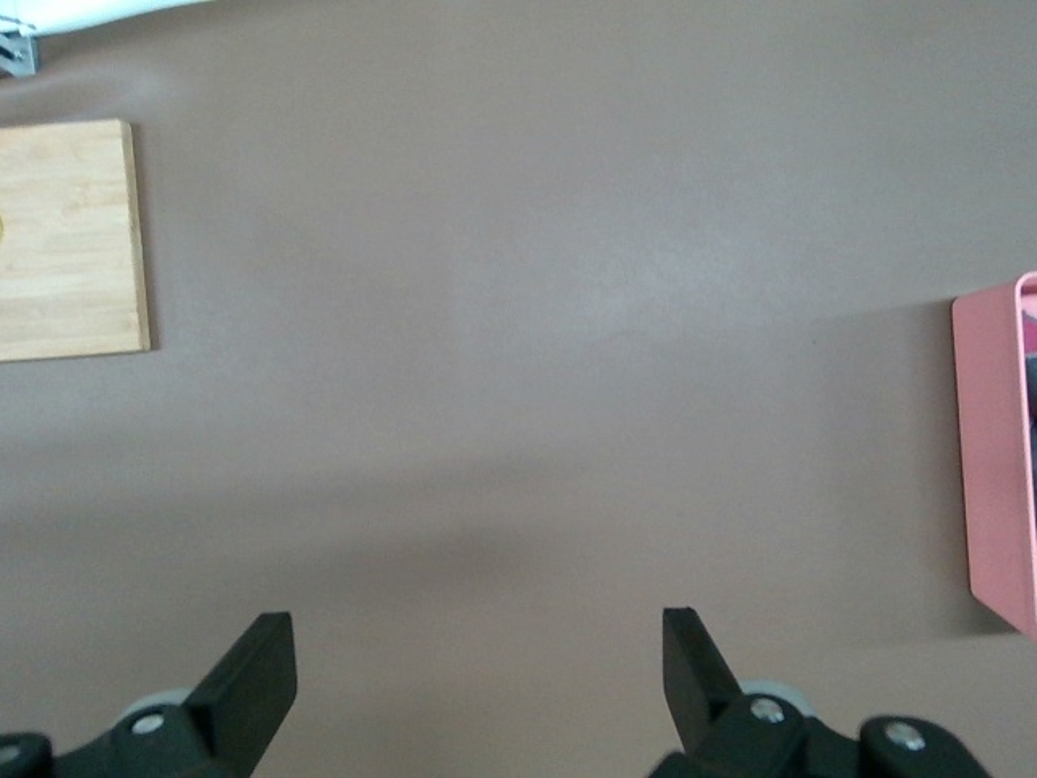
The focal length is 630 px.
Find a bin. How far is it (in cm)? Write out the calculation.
Location: (994, 454)
Opposite edges: (994, 287), (994, 610)
Size in the image = 610 - 287 = 323 px
Physical size ≈ 29.5 cm
Distance = focal length * physical size / size in the image = 630 * 29.5 / 323 = 57.5 cm
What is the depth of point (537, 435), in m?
0.639
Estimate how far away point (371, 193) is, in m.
0.640
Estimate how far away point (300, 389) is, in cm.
65.4
